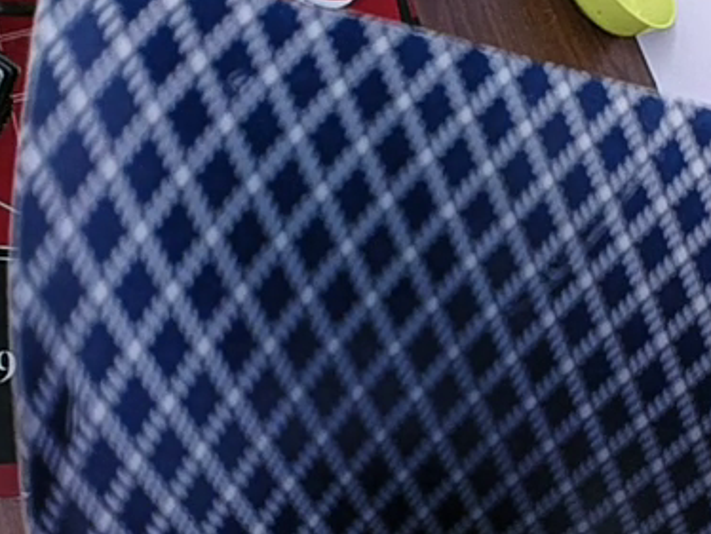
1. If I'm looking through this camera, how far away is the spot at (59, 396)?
about 3.8cm
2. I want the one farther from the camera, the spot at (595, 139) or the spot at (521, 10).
the spot at (521, 10)
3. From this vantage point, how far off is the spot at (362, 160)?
about 3.8cm
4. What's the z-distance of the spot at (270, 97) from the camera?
about 3.7cm
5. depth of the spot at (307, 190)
about 3.8cm
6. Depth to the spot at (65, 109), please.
about 3.7cm
